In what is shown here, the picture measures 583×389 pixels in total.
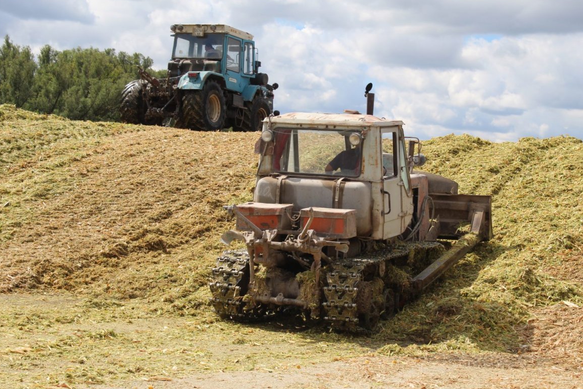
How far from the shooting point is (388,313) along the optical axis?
9.63 metres

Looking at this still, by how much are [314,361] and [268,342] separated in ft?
3.15

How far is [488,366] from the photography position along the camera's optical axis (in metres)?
7.66

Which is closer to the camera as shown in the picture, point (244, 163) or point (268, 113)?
point (244, 163)

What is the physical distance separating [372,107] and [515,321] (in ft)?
11.7

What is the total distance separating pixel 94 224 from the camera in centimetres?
1347

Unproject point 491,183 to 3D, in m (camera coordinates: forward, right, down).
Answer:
(15.95, 4.10, -0.22)

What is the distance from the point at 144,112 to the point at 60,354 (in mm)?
16286

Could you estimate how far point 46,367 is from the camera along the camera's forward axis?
21.9 feet

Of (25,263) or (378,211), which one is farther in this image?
(25,263)

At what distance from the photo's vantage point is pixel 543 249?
1205cm

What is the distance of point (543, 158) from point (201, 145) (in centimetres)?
776

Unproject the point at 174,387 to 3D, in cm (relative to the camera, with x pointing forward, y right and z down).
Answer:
(623, -93, 154)

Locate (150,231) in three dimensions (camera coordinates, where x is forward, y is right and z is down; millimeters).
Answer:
(13149, -2383, 624)

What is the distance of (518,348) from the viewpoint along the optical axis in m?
8.53

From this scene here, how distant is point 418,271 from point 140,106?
44.5 feet

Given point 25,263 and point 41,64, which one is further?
point 41,64

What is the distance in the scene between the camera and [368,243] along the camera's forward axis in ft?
32.4

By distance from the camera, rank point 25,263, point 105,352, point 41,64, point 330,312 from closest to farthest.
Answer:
point 105,352
point 330,312
point 25,263
point 41,64

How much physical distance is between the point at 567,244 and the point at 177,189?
23.7 feet

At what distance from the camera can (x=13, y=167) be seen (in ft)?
53.9

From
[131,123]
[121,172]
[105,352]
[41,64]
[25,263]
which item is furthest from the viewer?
[41,64]

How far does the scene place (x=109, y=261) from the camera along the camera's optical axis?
12.1m
